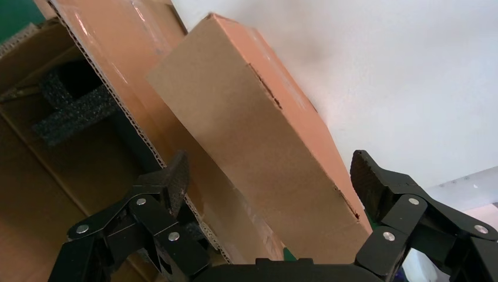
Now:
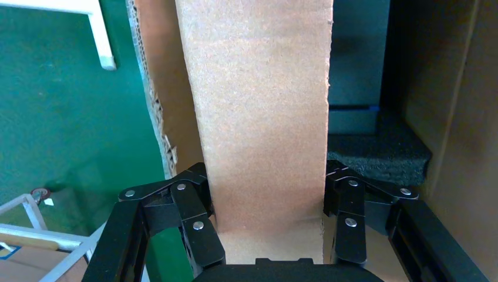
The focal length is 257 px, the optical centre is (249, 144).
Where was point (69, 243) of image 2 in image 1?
out of view
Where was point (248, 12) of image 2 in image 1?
out of view
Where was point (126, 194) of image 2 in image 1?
on the gripper
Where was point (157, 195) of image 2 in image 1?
on the gripper
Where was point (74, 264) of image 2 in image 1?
out of view
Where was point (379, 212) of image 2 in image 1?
on the gripper
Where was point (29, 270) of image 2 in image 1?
out of view
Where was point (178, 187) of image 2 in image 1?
on the gripper
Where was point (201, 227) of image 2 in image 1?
on the gripper
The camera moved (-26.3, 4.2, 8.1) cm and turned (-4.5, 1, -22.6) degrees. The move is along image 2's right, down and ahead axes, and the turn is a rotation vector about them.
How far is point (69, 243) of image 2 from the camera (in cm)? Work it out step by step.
Match in image 1: out of view, so can't triangulate
Estimated depth ≈ 101.6 cm
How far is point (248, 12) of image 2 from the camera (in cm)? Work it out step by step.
Match in image 1: out of view, so can't triangulate
Estimated depth ≈ 9.5 cm
